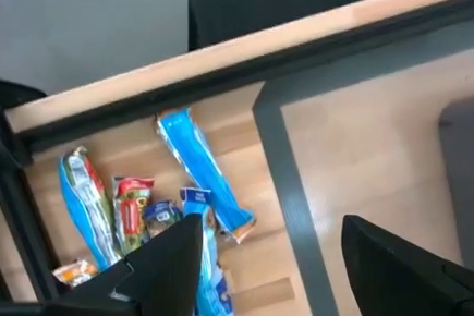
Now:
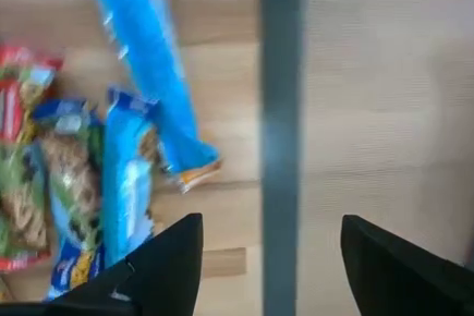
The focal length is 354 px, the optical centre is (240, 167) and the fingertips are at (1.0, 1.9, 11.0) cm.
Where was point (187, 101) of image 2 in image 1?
[227, 187]
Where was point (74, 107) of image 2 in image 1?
[164, 205]
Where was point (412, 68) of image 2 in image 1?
[364, 131]
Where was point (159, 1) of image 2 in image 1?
[200, 136]
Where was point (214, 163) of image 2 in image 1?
[252, 221]
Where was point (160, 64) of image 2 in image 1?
[207, 169]
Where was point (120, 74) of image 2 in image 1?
[186, 180]
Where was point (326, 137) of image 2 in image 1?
[320, 188]
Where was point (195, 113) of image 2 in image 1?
[233, 193]
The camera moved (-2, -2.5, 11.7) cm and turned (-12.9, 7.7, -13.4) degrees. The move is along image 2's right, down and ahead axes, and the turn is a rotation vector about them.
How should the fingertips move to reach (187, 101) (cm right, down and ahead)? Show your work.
Match in image 1: (227, 187)
Lens distortion: small
Corrected for the turn = (227, 187) rotated by (12.9, -7.7, 13.4) degrees = (184, 98)
Shift in x = 184 - 187 = -3 px, too small to triangulate
Depth ≈ 18.2 cm
Right of the camera = (x - centre x) * depth / focal length = (187 - 240) * 18.2 / 354 = -2.7 cm
Down from the camera = (y - centre y) * depth / focal length = (101 - 167) * 18.2 / 354 = -3.4 cm
From the fingertips = (right, down, depth) - fingertips = (-2.7, -3.4, 18.2) - (1.0, 1.9, 11.0) = (-3.7, -5.3, 7.2) cm
Between the fingers? no
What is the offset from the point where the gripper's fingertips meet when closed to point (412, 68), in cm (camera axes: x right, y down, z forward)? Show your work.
Match in image 1: (364, 131)
Lens distortion: small
Corrected for the turn = (364, 131) rotated by (12.9, -7.7, 13.4) degrees = (331, 76)
Shift in x = 331 - 412 = -81 px
Pixels from centre = 331 - 240 = 91 px
Depth = (focal length * move right - pixels from centre * move ahead) / shift = (354 * (-2) - 91 * 11.7) / (-81) = (-708 - 1064.7) / (-81) = -1772.7 / (-81) = 21.9 cm
Right of the camera = (x - centre x) * depth / focal length = (412 - 240) * 21.9 / 354 = 10.6 cm
Down from the camera = (y - centre y) * depth / focal length = (68 - 167) * 21.9 / 354 = -6.1 cm
From the fingertips = (right, down, depth) - fingertips = (10.6, -6.1, 21.9) - (1.0, 1.9, 11.0) = (9.6, -8.0, 10.9) cm
Between the fingers? no
